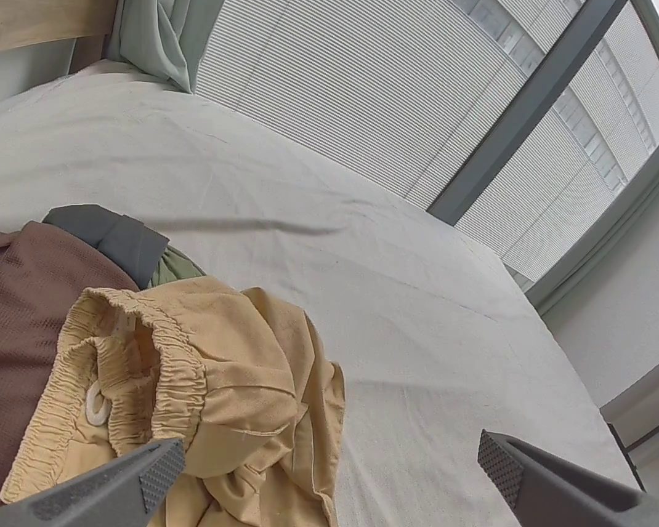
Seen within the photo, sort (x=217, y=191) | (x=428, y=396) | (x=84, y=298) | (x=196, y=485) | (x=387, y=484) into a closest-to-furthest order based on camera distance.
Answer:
1. (x=196, y=485)
2. (x=84, y=298)
3. (x=387, y=484)
4. (x=428, y=396)
5. (x=217, y=191)

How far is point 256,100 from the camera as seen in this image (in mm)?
1102

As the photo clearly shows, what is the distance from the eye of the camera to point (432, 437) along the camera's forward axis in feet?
1.352

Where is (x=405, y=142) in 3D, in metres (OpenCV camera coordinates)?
(0.332, -0.531, 1.337)

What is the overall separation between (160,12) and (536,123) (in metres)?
1.534

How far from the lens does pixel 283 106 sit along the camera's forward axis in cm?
113.8

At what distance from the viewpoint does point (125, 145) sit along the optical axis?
52.9 centimetres

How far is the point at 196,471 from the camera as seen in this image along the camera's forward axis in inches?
7.08

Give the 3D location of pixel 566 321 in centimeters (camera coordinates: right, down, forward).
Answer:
(153.5, 35.7, 175.1)

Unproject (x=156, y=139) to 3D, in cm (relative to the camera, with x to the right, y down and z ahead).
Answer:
(-36.9, -27.1, 61.3)

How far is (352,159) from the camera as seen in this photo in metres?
1.336

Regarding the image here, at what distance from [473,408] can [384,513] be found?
0.291 m

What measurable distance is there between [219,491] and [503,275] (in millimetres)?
1507

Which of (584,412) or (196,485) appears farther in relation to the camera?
(584,412)

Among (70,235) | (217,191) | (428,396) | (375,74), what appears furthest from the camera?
(375,74)

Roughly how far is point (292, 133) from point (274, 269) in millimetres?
882

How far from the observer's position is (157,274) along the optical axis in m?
0.320

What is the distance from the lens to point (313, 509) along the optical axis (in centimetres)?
23.6

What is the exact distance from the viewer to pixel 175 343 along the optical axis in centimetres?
19.0

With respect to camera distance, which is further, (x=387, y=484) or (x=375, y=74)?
(x=375, y=74)

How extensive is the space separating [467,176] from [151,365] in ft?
5.118

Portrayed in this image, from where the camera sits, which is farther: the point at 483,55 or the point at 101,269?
the point at 483,55

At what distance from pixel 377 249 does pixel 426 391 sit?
0.393 metres
